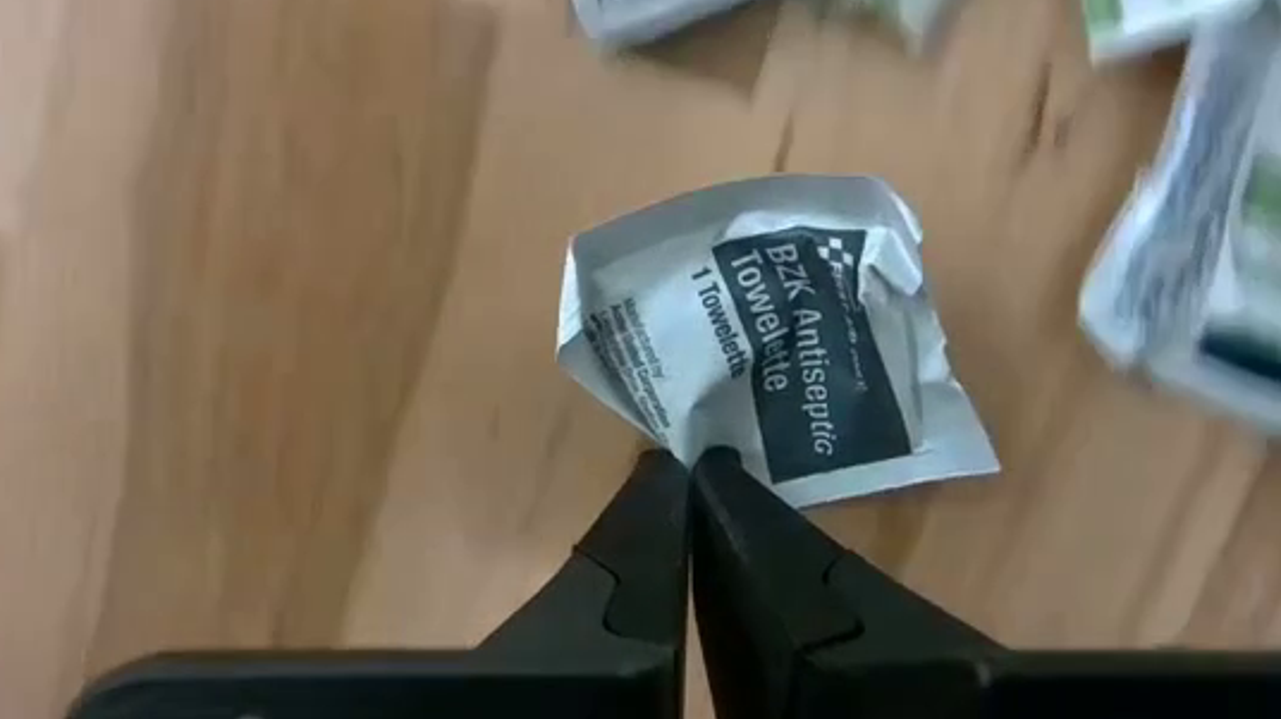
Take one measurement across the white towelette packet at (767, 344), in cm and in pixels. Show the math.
Physical size ~ 4.7 cm
Endpoints: (579, 379), (936, 313)
Size in the image = sqrt((936 - 579)**2 + (379 - 313)**2) = 363 px
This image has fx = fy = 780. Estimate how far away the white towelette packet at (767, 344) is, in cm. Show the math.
Distance = focal length * physical size / size in the image = 780 * 4.7 / 363 = 10.1 cm
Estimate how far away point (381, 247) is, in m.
0.098
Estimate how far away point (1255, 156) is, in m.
0.092
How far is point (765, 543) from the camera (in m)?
0.076
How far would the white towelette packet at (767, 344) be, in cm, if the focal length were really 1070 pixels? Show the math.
Distance = focal length * physical size / size in the image = 1070 * 4.7 / 363 = 13.9 cm
